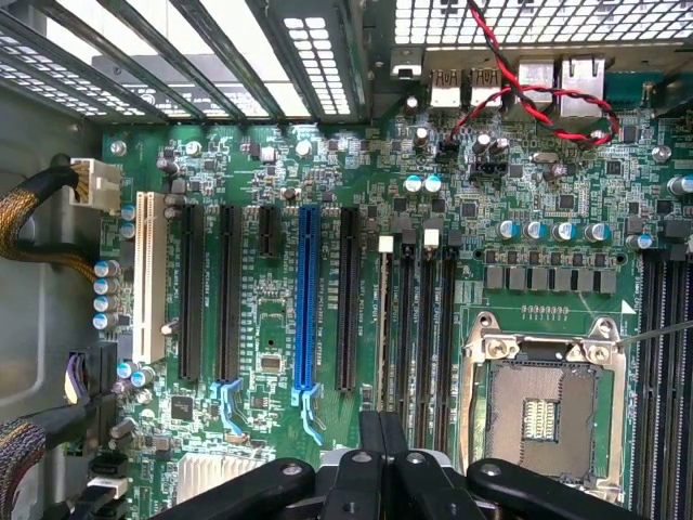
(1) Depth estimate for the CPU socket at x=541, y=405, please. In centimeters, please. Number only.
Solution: 20.6
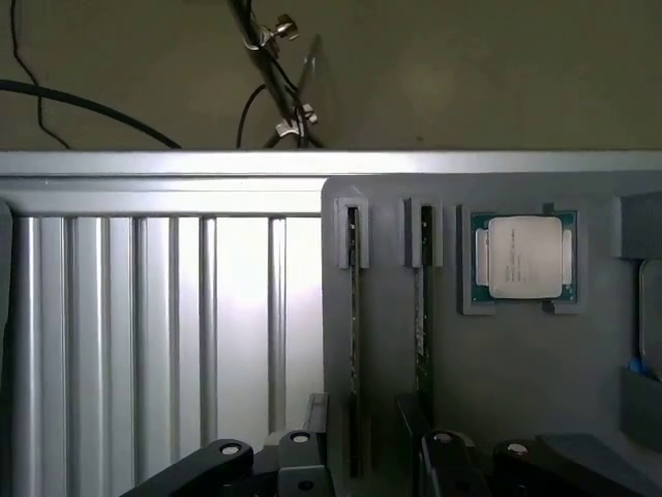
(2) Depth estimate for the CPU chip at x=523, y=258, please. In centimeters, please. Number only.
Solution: 20.6
